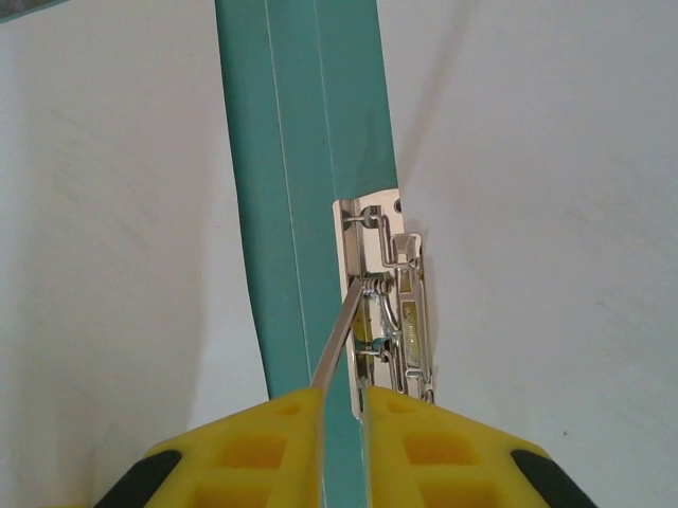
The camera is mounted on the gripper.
Is the silver metal clip at (x=387, y=302) less than 3.3cm away from the gripper tips or not? Yes or no?
No.
